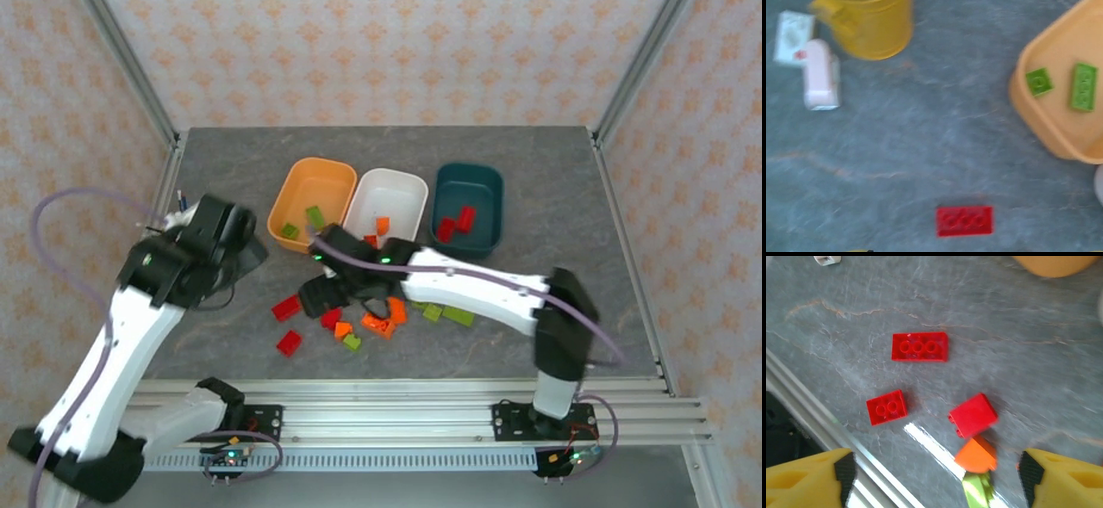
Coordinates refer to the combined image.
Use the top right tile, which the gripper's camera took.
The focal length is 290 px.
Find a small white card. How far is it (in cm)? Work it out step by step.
Position in the image: (792, 35)
Edges: (790, 65), (798, 12)
Size in pixels = sqrt((798 - 790)^2 + (65 - 12)^2) = 54 px
True size ≈ 5.9 cm
Distance from the camera = focal length * true size / size in pixels = 290 * 5.9 / 54 = 31.7 cm
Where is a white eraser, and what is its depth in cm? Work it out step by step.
Position in the image: (820, 76)
Edges: (820, 39), (823, 109)
Size in pixels = sqrt((823 - 820)^2 + (109 - 39)^2) = 70 px
True size ≈ 7.1 cm
Distance from the camera = focal length * true size / size in pixels = 290 * 7.1 / 70 = 29.4 cm
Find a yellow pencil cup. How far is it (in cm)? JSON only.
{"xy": [872, 18], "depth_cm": 25.4}
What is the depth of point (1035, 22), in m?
0.397
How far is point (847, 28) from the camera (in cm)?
26.7
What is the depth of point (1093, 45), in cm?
41.1
